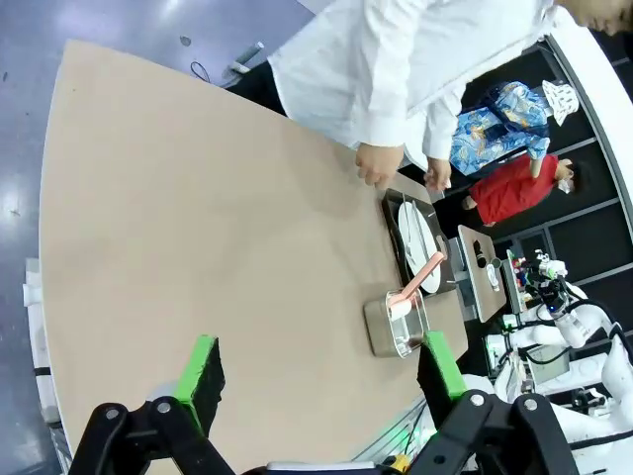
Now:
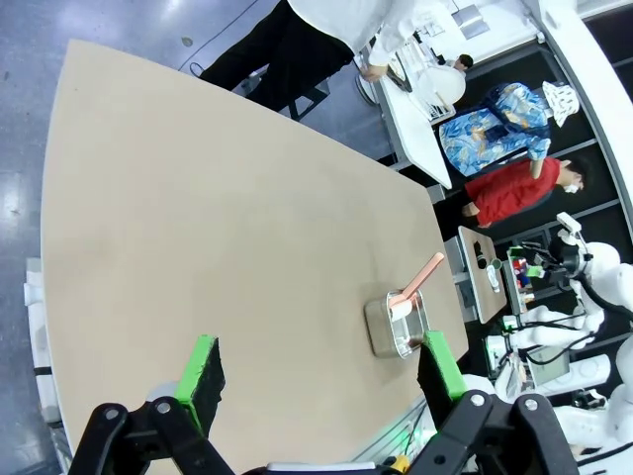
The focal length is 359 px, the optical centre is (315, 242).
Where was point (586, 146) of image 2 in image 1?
[585, 145]
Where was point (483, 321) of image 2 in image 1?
[482, 320]
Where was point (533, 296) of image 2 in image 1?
[531, 296]
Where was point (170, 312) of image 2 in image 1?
[169, 312]
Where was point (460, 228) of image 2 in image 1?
[460, 227]
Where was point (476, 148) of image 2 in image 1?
[475, 147]
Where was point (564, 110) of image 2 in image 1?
[563, 109]
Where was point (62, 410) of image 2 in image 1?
[61, 411]
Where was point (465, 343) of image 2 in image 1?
[465, 343]
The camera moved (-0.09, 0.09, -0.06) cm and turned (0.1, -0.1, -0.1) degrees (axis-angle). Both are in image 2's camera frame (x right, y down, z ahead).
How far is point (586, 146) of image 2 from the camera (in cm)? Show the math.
Match in image 1: (585, 145)
Lens distortion: too large to triangulate
Estimated depth ≈ 320.7 cm
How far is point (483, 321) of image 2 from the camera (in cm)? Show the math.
Match in image 1: (482, 320)
Lens distortion: too large to triangulate
Estimated depth ≈ 196.6 cm
